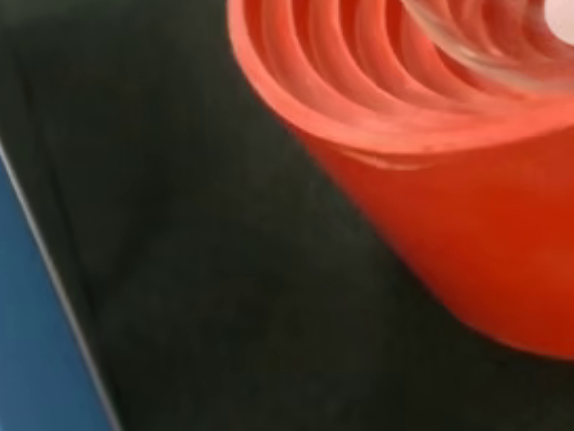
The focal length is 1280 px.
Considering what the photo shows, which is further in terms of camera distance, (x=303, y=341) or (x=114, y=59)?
(x=114, y=59)

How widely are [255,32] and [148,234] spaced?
0.239 feet

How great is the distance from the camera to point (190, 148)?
0.250 m

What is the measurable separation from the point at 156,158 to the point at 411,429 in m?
0.093

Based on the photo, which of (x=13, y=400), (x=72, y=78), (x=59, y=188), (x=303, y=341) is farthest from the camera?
(x=72, y=78)

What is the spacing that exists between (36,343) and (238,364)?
4.9cm

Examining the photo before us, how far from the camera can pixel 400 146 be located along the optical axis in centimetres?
14.7

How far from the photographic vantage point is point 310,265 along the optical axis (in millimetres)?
214

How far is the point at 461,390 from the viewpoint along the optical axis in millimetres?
183

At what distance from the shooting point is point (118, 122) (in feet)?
0.878

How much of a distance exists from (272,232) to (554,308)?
7.0 cm

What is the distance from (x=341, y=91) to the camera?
168 millimetres

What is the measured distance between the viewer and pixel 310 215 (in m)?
0.221

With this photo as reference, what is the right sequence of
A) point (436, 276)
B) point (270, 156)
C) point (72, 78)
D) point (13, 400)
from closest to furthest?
point (13, 400)
point (436, 276)
point (270, 156)
point (72, 78)

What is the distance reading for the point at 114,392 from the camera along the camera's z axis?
21.9 cm

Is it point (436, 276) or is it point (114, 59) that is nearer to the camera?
point (436, 276)

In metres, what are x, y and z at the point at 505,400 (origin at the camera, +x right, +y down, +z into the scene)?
(0.030, 0.026, 0.178)

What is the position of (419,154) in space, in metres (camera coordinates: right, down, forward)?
(0.015, -0.007, 0.145)

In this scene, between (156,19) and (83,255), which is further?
(156,19)

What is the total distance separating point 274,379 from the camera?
203mm

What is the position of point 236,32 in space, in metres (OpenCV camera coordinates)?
(-0.007, -0.025, 0.176)

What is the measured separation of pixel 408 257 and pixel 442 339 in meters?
0.016

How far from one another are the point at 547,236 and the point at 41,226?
8.4 centimetres
